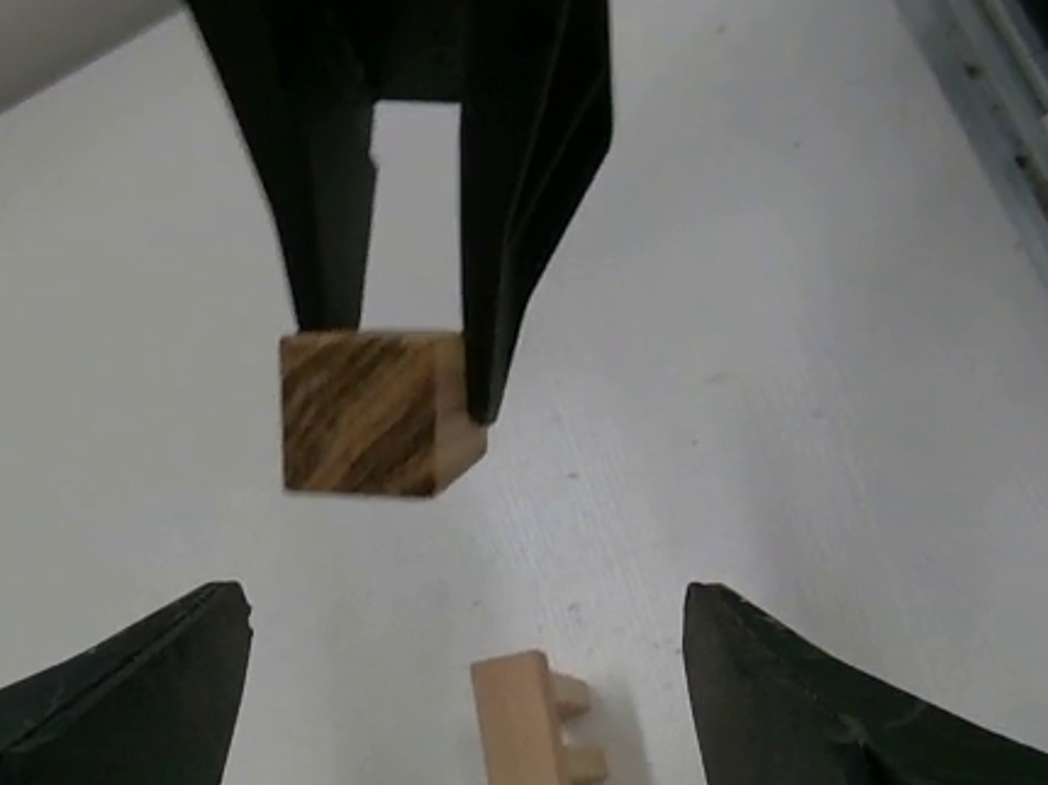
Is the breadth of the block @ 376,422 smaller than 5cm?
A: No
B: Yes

B

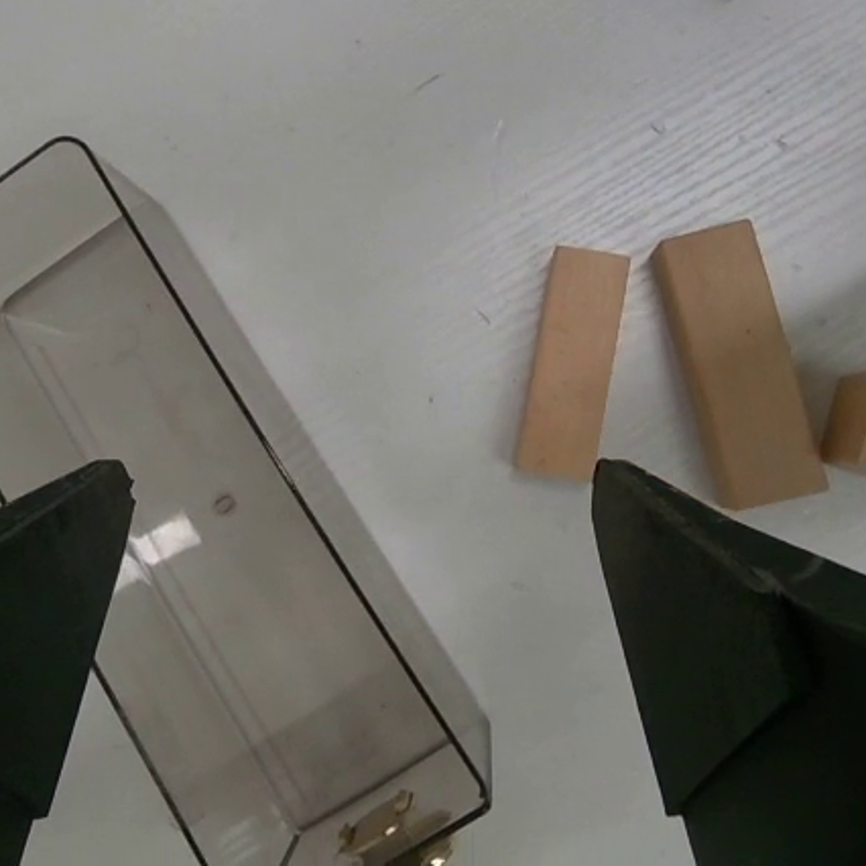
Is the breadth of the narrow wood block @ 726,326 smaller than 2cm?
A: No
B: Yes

A

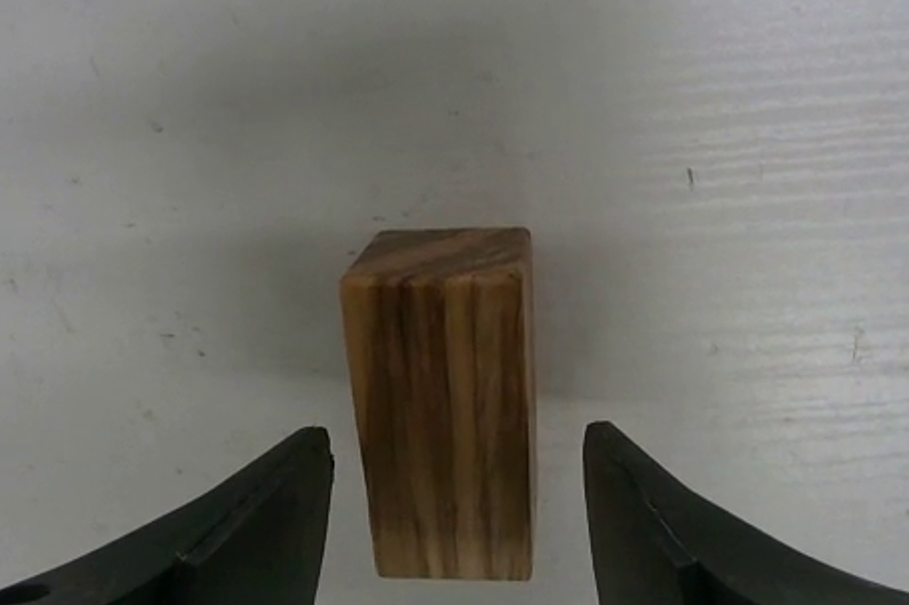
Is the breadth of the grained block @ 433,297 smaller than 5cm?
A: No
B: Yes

B

